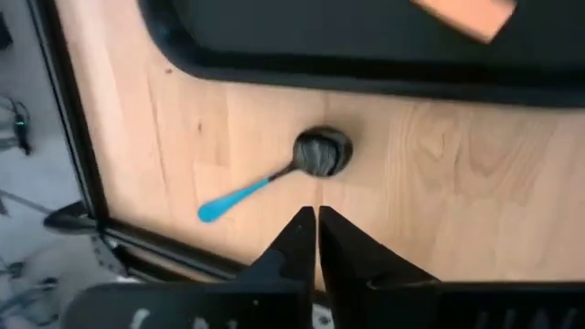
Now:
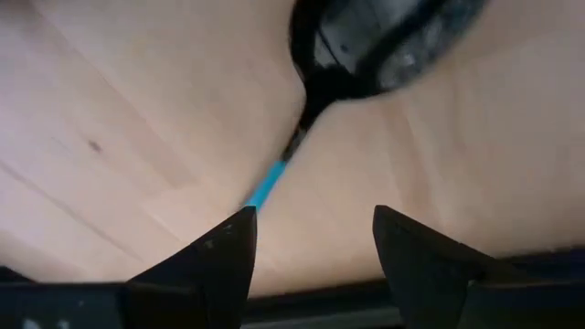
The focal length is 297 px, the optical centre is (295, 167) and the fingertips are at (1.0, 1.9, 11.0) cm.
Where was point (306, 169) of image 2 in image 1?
[275, 190]
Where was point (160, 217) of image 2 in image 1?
[198, 174]
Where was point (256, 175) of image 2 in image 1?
[254, 179]
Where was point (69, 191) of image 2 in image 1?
[169, 137]
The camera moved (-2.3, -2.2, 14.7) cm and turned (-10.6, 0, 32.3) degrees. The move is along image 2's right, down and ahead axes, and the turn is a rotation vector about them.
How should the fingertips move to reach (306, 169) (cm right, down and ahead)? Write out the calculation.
Same point in image 1: (275, 190)
Lens distortion: small
With the camera's turn undone = (275, 190) rotated by (10.6, 0, -32.3) degrees = (275, 145)
Disparity in x = 275 - 306 = -31 px
Pixels from centre = 275 - 295 = -20 px
Depth = (focal length * move right - pixels from centre * move ahead) / disparity = (297 * (-2.3) - (-20) * 14.7) / (-31) = (-683.1 - (-294)) / (-31) = -389.1 / (-31) = 12.6 cm
Right of the camera = (x - centre x) * depth / focal length = (306 - 295) * 12.6 / 297 = 0.5 cm
Down from the camera = (y - centre y) * depth / focal length = (169 - 167) * 12.6 / 297 = 0.1 cm
From the fingertips = (right, down, depth) - fingertips = (0.5, 0.1, 12.6) - (1.0, 1.9, 11.0) = (-0.5, -1.8, 1.6) cm
Between the fingers? no
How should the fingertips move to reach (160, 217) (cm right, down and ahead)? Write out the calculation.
Same point in image 1: (198, 174)
Lens distortion: small
With the camera's turn undone = (198, 174) rotated by (10.6, 0, -32.3) degrees = (202, 173)
Disparity in y = 173 - 217 = -44 px
Pixels from centre = 173 - 167 = 6 px
Depth = (focal length * move down - pixels from centre * move ahead) / disparity = (297 * (-2.2) - 6 * 14.7) / (-44) = (-653.4 - 88.2) / (-44) = -741.6 / (-44) = 16.9 cm
Right of the camera = (x - centre x) * depth / focal length = (160 - 295) * 16.9 / 297 = -7.7 cm
Down from the camera = (y - centre y) * depth / focal length = (217 - 167) * 16.9 / 297 = 2.8 cm
From the fingertips = (right, down, depth) - fingertips = (-7.7, 2.8, 16.9) - (1.0, 1.9, 11.0) = (-8.7, 0.9, 5.9) cm
Between the fingers? no
